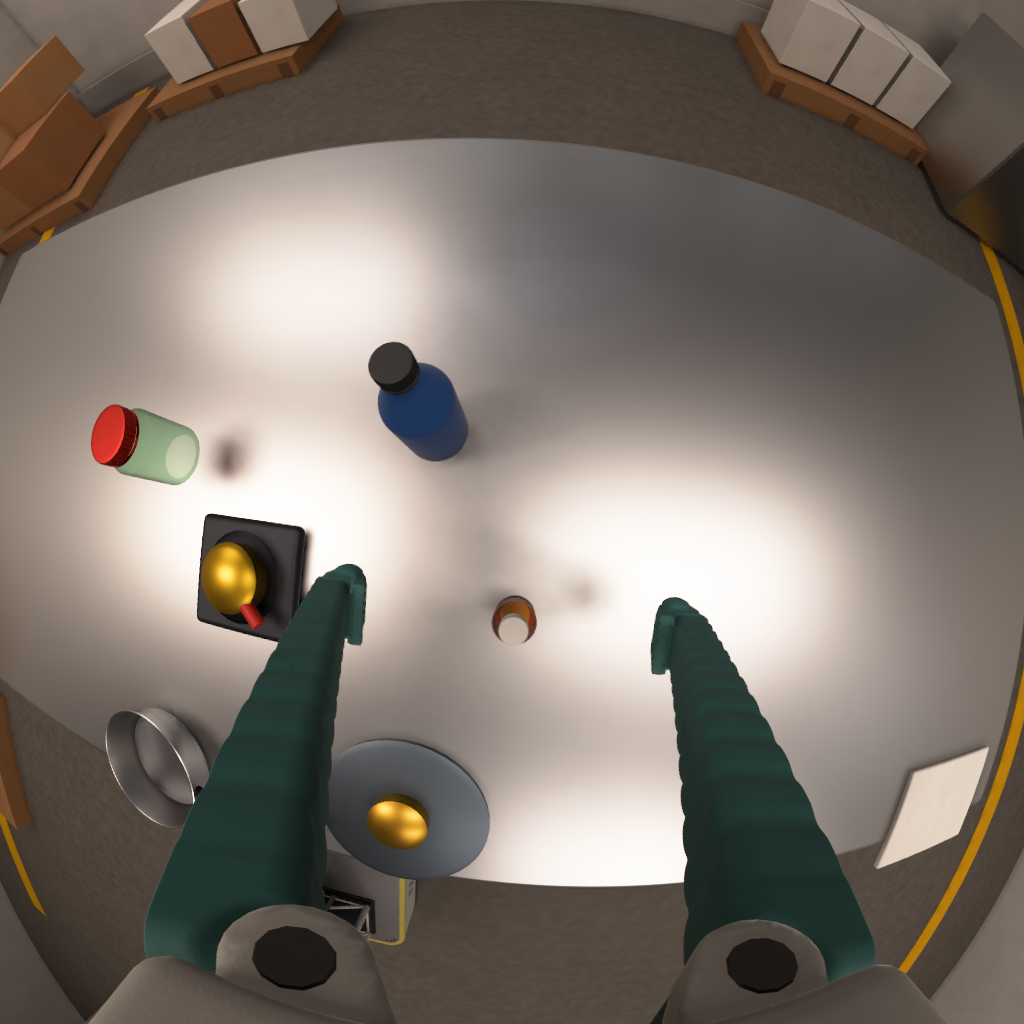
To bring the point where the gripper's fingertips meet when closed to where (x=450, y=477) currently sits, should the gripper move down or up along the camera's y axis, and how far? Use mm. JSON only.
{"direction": "up", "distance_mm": 105}

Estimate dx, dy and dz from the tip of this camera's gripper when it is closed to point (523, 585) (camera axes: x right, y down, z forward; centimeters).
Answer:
(1.3, 0.3, 15.5)

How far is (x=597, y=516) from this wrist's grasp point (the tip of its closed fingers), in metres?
0.193

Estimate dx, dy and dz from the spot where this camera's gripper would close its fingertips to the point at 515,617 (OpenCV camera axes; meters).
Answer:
(0.004, 0.013, 0.057)

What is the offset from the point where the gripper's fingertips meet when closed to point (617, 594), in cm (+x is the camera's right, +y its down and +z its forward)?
(10.8, 1.3, 15.2)

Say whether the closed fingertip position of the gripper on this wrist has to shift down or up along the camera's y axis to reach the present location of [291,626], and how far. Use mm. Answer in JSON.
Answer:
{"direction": "up", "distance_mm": 25}

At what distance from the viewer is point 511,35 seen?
1536 millimetres

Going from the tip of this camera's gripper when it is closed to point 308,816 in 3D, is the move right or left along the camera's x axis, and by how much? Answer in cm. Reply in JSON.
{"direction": "left", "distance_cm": 3.5}

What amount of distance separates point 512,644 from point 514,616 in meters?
0.023

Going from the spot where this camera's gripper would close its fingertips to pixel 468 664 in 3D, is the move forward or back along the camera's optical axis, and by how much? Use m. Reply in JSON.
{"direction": "forward", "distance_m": 0.149}

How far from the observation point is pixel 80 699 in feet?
1.454

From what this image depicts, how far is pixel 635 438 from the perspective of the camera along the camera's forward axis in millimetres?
460

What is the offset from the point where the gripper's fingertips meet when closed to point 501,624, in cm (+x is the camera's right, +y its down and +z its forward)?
(-0.7, 1.9, 5.7)

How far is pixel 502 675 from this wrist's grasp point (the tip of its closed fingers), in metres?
0.176

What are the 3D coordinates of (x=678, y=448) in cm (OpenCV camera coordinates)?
(17.6, -6.7, 45.9)

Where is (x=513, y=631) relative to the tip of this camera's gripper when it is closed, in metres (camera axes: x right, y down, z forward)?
(0.002, 0.024, 0.056)

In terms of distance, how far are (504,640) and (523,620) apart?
0.072ft

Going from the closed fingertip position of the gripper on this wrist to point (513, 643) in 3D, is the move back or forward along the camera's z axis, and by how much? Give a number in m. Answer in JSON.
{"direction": "forward", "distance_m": 0.055}

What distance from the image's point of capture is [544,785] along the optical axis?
1.411 ft

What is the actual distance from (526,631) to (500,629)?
0.021 meters
